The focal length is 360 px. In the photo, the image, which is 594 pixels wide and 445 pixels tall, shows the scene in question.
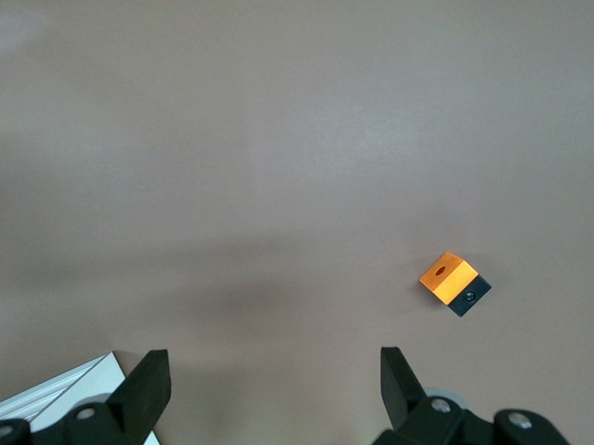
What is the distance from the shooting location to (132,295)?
66.1 centimetres

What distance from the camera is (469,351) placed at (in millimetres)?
659

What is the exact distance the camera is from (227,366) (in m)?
0.68

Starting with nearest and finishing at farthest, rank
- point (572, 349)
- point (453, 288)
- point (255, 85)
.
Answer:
point (453, 288) → point (255, 85) → point (572, 349)

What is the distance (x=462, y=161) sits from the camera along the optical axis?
24.20 inches

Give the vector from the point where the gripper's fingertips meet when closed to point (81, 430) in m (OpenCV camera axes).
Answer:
(-0.048, -0.003, -0.067)

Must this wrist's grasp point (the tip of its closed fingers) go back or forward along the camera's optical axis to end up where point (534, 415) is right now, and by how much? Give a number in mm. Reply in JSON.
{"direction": "back", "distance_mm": 66}

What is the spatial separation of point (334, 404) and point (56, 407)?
0.46 meters

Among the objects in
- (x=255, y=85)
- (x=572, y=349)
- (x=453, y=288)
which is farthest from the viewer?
(x=572, y=349)

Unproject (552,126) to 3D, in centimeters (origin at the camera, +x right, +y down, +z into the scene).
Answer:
(42.9, -16.5, 60.3)

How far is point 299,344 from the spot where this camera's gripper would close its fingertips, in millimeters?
529

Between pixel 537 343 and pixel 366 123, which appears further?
pixel 537 343

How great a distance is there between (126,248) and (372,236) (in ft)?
1.46

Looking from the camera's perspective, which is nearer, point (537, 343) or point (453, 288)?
point (453, 288)

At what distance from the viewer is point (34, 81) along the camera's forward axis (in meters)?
0.62

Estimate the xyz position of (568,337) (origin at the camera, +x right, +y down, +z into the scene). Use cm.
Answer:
(49.2, 20.9, 65.0)

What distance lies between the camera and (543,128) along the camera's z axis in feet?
1.98

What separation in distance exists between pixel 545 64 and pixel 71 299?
0.93 meters

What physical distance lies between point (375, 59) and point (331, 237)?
31.0cm

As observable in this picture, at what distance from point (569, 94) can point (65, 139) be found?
0.87 meters

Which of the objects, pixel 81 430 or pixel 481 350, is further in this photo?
pixel 481 350

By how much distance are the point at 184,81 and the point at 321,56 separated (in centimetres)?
23.7

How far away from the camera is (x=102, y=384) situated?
1.996 ft

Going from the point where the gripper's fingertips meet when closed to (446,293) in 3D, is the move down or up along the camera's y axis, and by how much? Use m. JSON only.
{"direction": "down", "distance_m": 0.051}

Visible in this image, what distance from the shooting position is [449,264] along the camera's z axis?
23.49 inches

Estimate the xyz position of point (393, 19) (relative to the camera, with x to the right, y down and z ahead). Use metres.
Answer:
(0.156, -0.337, 0.588)

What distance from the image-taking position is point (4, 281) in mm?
664
